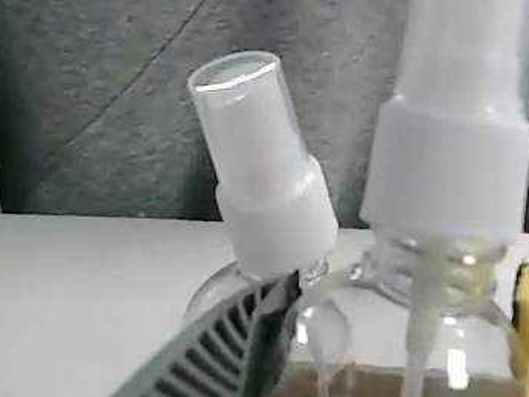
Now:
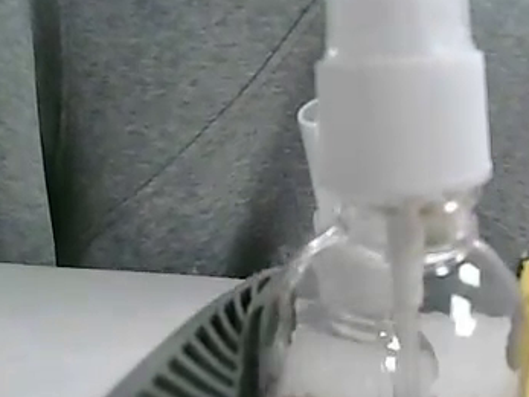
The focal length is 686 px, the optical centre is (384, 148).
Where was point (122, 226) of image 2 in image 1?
[66, 169]
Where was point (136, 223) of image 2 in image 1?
[80, 165]
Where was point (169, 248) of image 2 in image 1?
[118, 188]
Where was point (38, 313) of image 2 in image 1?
out of view
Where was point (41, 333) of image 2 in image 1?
out of view
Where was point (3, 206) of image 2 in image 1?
out of view
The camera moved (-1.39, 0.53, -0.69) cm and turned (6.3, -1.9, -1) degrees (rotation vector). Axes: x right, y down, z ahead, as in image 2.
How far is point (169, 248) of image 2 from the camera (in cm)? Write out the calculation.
Same point in image 1: (118, 188)
Lens distortion: small
Corrected for the turn = (118, 188) rotated by (-6.3, 1.9, 1) degrees = (140, 259)
Shift in x = 140 - 169 = -29 px
Pixels from centre = 140 - 384 = -244 px
Depth = (focal length * move right - pixels from centre * move ahead) / shift = (686 * (-1.39) - (-244) * (-0.69)) / (-29) = (-953.54 - 168.36) / (-29) = -1121.9 / (-29) = 38.7 cm
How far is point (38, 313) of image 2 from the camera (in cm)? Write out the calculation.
Same point in image 1: out of view, so can't triangulate
Depth by eye ≈ 32.3 cm
